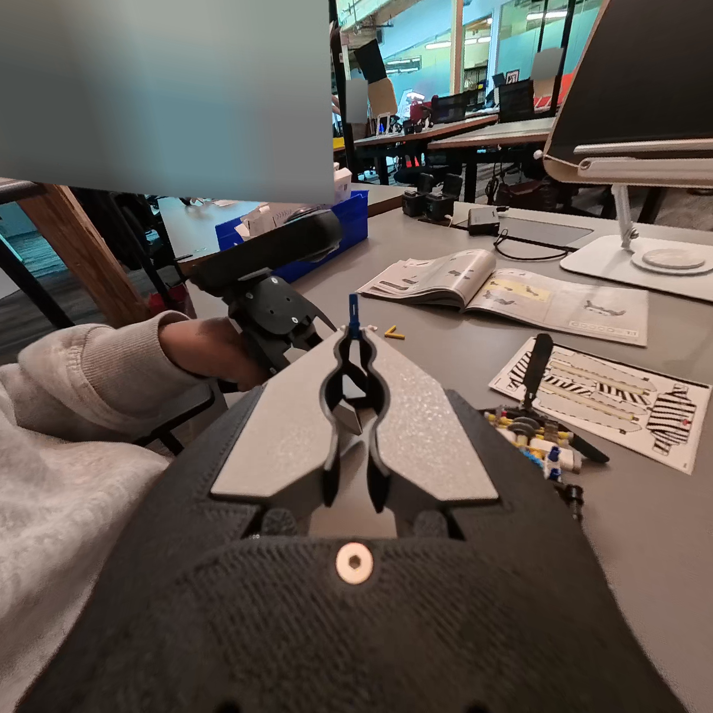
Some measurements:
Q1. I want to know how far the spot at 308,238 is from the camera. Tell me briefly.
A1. Roughly 20.0 cm from the viewpoint.

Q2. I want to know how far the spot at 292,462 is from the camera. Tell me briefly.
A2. Roughly 7.1 cm from the viewpoint.

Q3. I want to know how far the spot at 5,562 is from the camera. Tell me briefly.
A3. Roughly 15.0 cm from the viewpoint.

